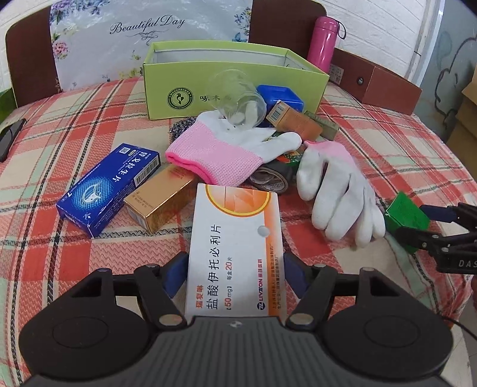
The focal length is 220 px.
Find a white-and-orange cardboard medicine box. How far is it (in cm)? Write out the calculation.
Position in the image: (235, 277)
Opposite edges: (189, 252), (283, 252)
Span in pixels = 283 - 189 = 94 px
True span ≈ 6.1 cm
Distance = focal length × true span / span in pixels = 220 × 6.1 / 94 = 14.3 cm
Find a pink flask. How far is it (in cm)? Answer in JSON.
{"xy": [327, 27], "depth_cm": 38.9}
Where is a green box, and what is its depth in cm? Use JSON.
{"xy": [176, 67], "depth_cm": 23.6}
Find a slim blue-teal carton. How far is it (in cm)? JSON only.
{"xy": [93, 200], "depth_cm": 16.5}
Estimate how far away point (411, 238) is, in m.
0.164
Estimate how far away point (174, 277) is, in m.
0.112
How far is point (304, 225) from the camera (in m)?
0.199
